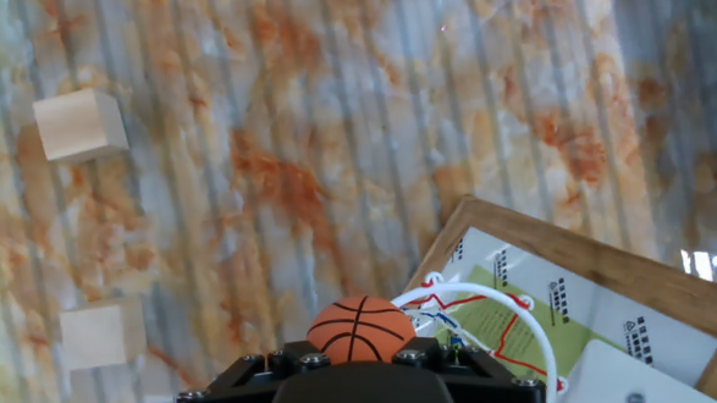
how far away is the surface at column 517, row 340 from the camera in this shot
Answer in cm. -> Its depth is about 44.5 cm.
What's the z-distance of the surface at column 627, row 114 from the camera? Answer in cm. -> I'd estimate 61.9 cm.
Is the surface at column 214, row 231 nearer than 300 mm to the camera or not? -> no
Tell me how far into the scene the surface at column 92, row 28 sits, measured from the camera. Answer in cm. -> 60.6 cm.
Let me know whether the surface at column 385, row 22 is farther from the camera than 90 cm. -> no
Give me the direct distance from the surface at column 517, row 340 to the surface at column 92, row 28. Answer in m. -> About 0.538 m.
